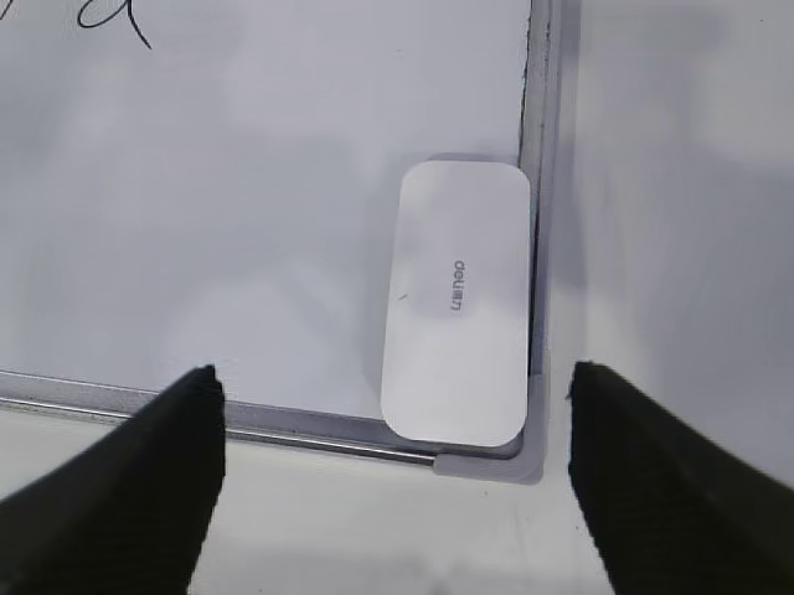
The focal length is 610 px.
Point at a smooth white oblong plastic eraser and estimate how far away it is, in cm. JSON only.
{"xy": [455, 353], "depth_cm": 26.3}
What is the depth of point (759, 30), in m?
0.34
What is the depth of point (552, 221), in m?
0.30
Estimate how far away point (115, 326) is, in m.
0.31
